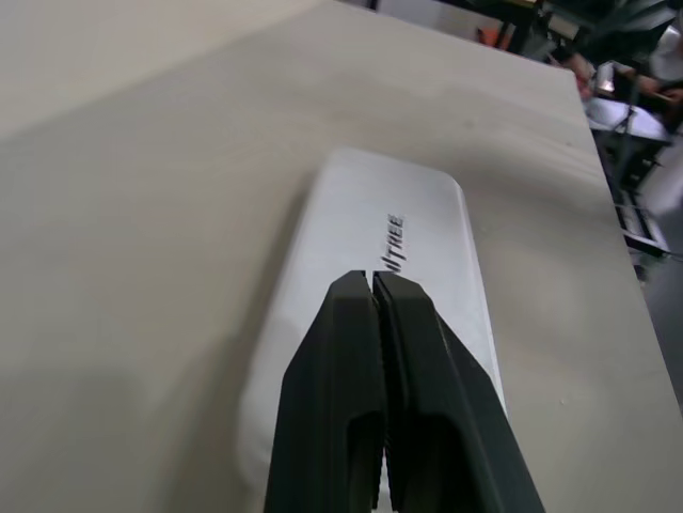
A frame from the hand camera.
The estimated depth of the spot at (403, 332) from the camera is 0.07 m.
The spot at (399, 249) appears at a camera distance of 0.17 m.
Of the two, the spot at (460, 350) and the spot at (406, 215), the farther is the spot at (406, 215).
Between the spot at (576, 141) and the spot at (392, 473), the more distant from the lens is the spot at (576, 141).
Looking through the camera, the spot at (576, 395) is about 0.18 m away.
